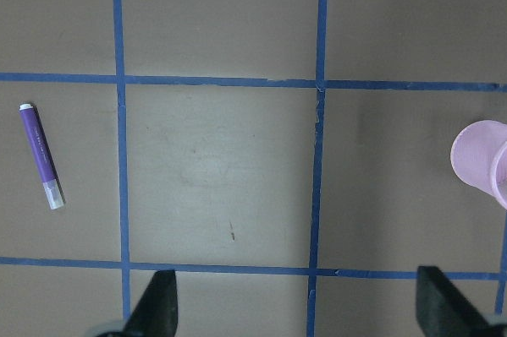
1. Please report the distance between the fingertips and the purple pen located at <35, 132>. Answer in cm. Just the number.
43.5
